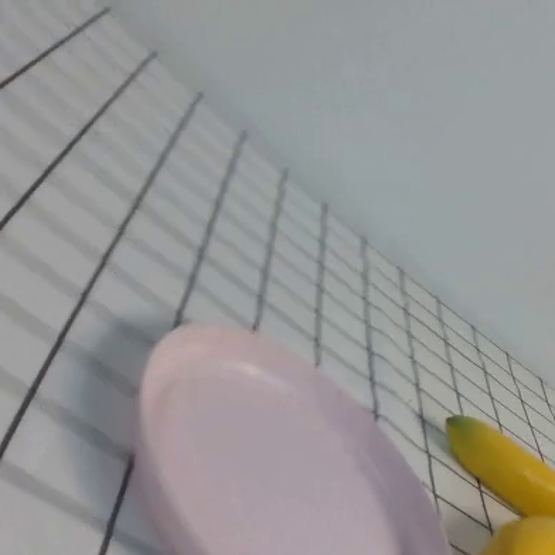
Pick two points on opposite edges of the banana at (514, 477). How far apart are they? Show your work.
Actual size ≈ 3.4 cm
Edges: (502, 497), (530, 455)
Apparent size = √((530 - 502)² + (497 - 455)²) = 50 px
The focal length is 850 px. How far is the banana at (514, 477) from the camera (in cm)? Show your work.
Depth = focal length × actual size / apparent size = 850 × 3.4 / 50 = 57.8 cm
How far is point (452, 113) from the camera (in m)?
0.726
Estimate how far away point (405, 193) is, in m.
0.767
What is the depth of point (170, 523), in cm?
33.1
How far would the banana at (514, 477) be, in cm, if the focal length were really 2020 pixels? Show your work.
Depth = focal length × actual size / apparent size = 2020 × 3.4 / 50 = 137.4 cm
